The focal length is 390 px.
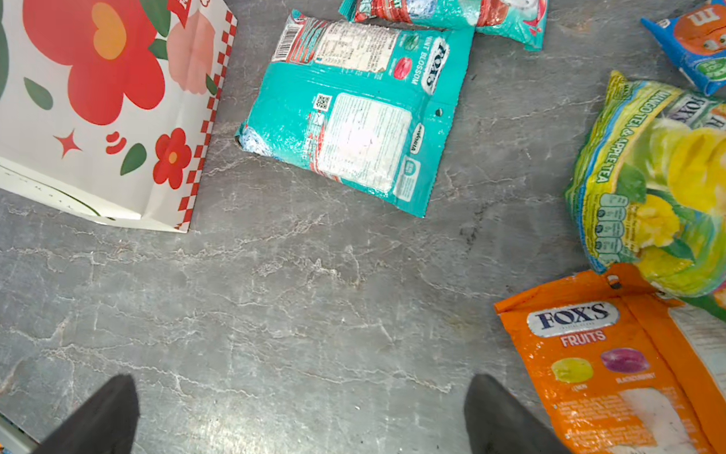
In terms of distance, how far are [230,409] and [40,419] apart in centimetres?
18.4

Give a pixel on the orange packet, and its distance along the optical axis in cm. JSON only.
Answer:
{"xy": [636, 411], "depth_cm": 21.4}

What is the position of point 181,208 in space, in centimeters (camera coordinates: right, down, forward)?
(-15.4, -1.4, 30.7)

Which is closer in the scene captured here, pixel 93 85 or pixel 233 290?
pixel 93 85

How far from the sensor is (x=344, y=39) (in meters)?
0.29

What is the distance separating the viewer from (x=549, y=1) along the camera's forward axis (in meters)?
0.30

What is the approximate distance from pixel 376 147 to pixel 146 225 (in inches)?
7.89

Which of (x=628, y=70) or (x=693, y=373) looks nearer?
(x=693, y=373)

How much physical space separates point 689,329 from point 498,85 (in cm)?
17.0

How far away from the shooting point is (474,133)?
29.1 cm

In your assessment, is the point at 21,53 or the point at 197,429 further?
the point at 197,429

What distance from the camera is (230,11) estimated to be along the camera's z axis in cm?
36.8

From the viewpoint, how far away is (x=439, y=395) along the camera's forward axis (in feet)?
0.85

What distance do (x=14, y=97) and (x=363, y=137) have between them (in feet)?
0.70

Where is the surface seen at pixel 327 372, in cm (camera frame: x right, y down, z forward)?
(-2.7, 9.1, 27.4)

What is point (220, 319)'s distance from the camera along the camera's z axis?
0.30 m

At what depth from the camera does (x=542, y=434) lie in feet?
0.27

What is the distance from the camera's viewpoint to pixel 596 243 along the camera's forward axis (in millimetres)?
229
